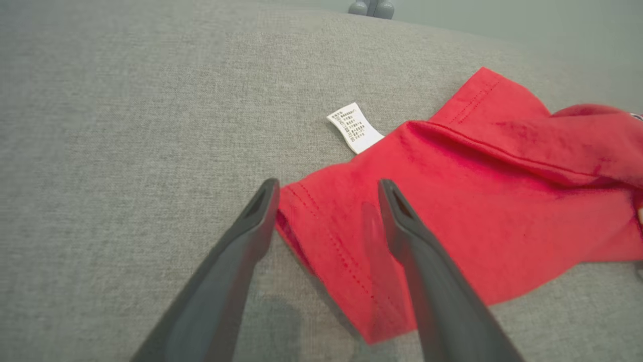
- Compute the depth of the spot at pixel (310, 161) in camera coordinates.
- 13.7 cm.
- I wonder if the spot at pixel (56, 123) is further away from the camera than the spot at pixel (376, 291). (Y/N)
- Y.
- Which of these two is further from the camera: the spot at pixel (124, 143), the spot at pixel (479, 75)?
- The spot at pixel (479, 75).
